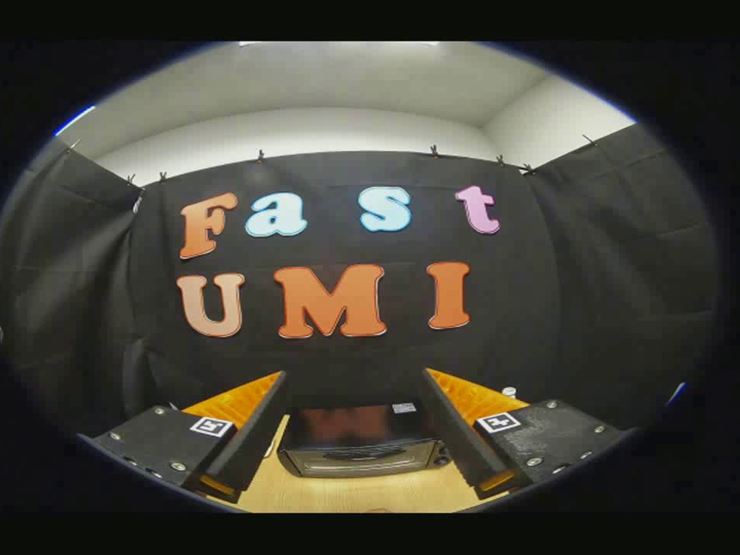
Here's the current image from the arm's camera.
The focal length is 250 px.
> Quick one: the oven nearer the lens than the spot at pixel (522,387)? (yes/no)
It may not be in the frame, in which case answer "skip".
Yes
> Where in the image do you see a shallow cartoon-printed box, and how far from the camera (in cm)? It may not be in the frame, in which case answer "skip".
skip
